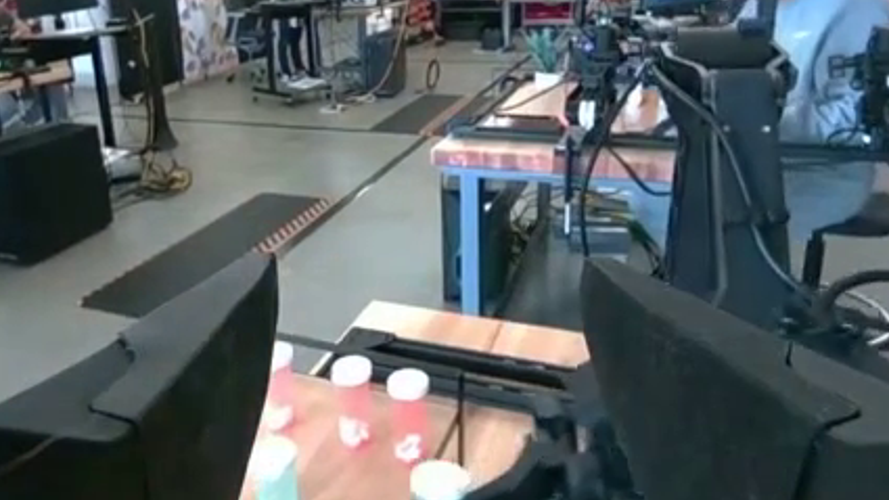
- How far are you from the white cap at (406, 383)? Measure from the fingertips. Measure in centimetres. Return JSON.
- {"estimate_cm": 36.8}
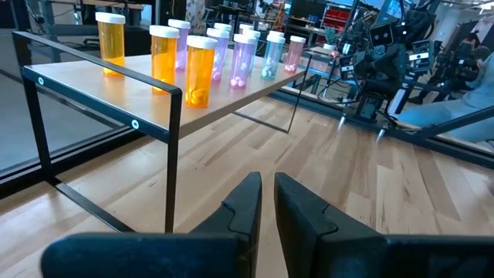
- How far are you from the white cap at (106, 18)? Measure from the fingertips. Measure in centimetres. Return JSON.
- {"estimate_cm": 24.0}
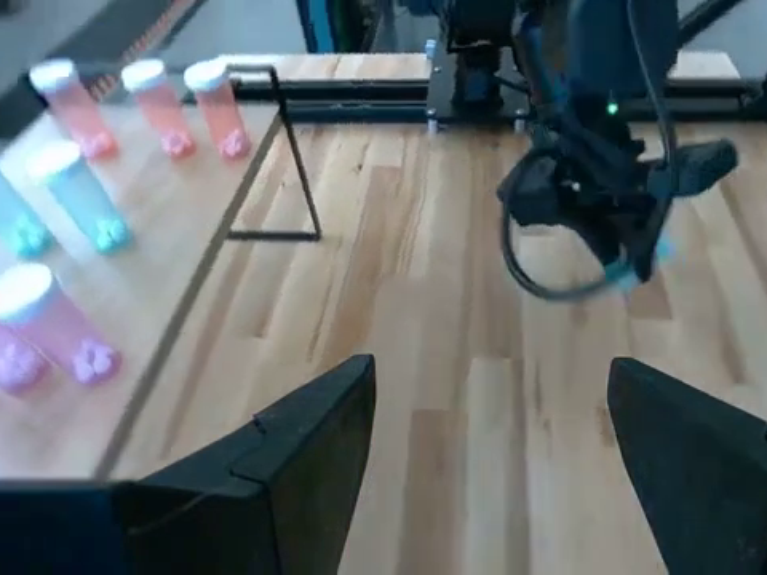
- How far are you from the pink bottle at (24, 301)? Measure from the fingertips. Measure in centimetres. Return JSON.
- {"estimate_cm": 21.4}
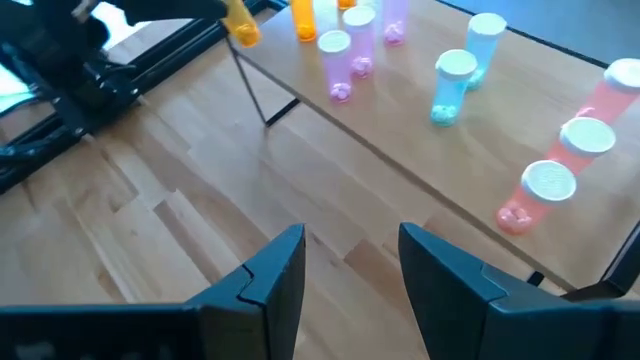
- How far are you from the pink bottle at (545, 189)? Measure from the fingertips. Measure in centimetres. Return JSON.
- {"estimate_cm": 13.4}
